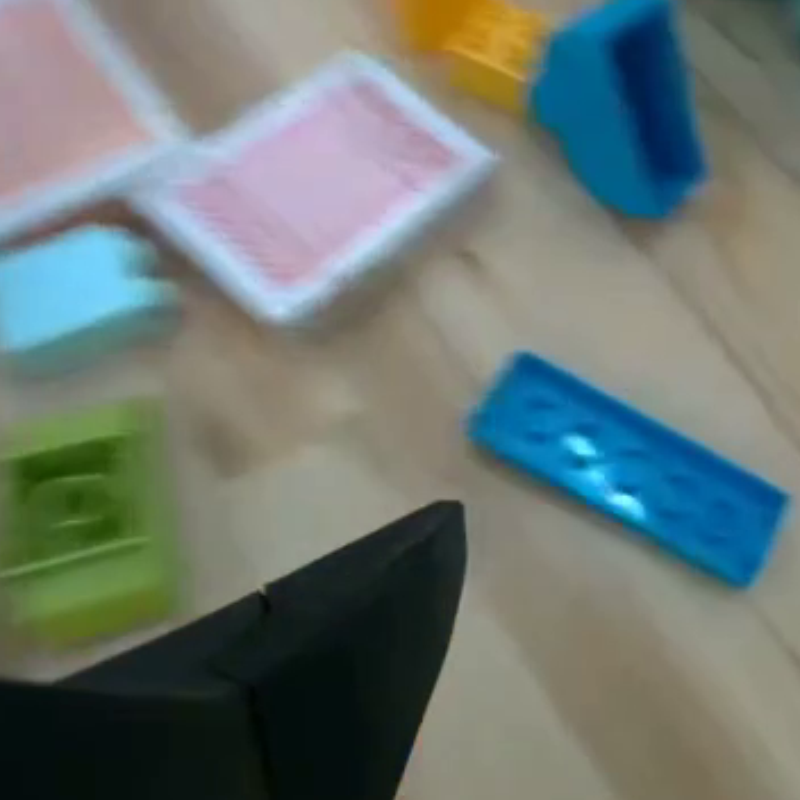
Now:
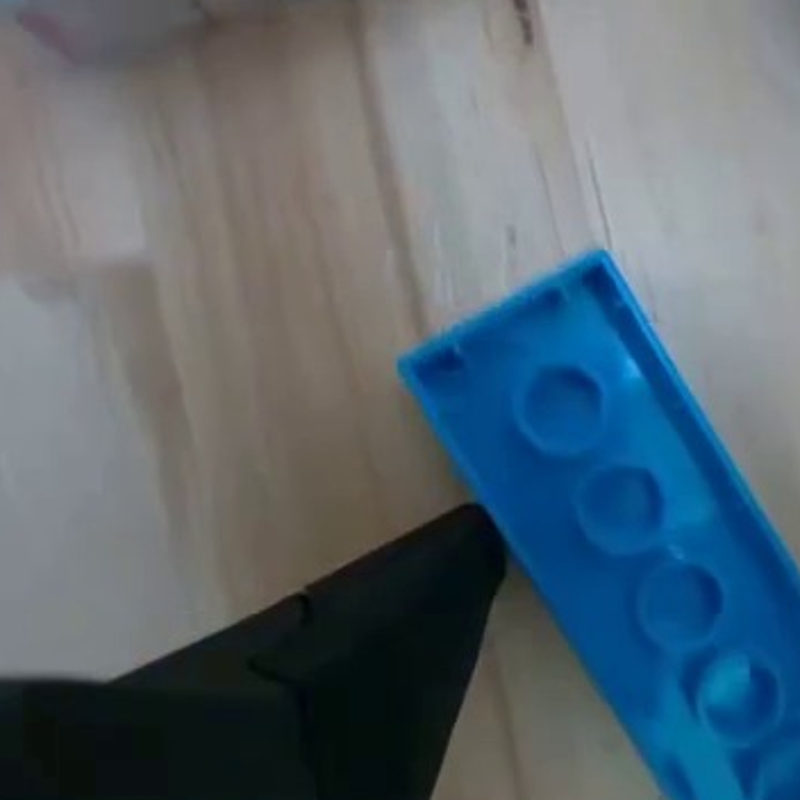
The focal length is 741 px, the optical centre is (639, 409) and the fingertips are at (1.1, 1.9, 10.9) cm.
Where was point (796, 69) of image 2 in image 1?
[593, 236]
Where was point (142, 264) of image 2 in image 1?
[355, 415]
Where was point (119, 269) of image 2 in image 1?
[346, 420]
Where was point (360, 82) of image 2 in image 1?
[419, 308]
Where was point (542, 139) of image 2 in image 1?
[498, 302]
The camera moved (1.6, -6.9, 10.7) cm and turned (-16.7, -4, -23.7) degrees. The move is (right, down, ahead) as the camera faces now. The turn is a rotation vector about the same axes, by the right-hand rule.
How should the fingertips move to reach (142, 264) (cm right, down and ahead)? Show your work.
In image 1: (355, 415)
Lens distortion: small
Without the rotation = (355, 415) rotated by (16.7, 4, 23.7) degrees = (464, 90)
Disparity in x = 464 - 142 = 322 px
Pixels from centre = 464 - 639 = -175 px
Depth = (focal length · move right - pixels from centre · move ahead) / disparity = (741 · 1.6 - (-175) · 10.7) / 322 = (1185.6 - (-1872.5)) / 322 = 3058.1 / 322 = 9.5 cm
Right of the camera = (x - centre x) · depth / focal length = (142 - 639) · 9.5 / 741 = -6.4 cm
Down from the camera = (y - centre y) · depth / focal length = (264 - 409) · 9.5 / 741 = -1.9 cm
From the fingertips = (right, down, depth) - fingertips = (-6.4, -1.9, 9.5) - (1.1, 1.9, 10.9) = (-7.5, -3.8, -1.4) cm
Would closing now pinch that exact spot? no
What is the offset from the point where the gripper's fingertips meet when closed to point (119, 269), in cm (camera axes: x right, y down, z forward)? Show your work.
In image 1: (346, 420)
Lens distortion: small
Without the rotation = (346, 420) rotated by (16.7, 4, 23.7) degrees = (453, 92)
Disparity in x = 453 - 119 = 334 px
Pixels from centre = 453 - 639 = -186 px
Depth = (focal length · move right - pixels from centre · move ahead) / disparity = (741 · 1.6 - (-186) · 10.7) / 334 = (1185.6 - (-1990.2)) / 334 = 3175.8 / 334 = 9.5 cm
Right of the camera = (x - centre x) · depth / focal length = (119 - 639) · 9.5 / 741 = -6.7 cm
Down from the camera = (y - centre y) · depth / focal length = (269 - 409) · 9.5 / 741 = -1.8 cm
From the fingertips = (right, down, depth) - fingertips = (-6.7, -1.8, 9.5) - (1.1, 1.9, 10.9) = (-7.8, -3.7, -1.4) cm
Would closing now pinch that exact spot? no
